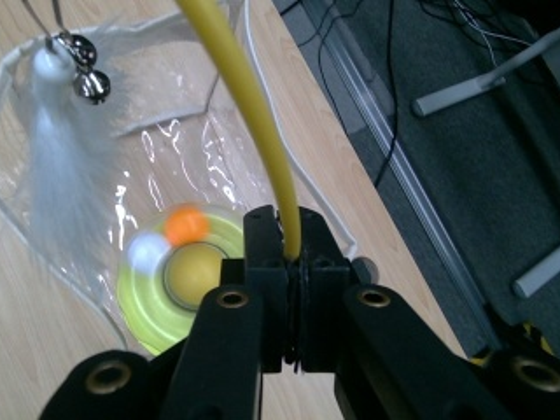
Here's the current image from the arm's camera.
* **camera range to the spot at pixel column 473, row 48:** 1.72 meters.
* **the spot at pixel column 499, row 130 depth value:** 1.66 meters.
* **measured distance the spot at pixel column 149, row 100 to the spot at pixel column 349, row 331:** 0.46 meters.
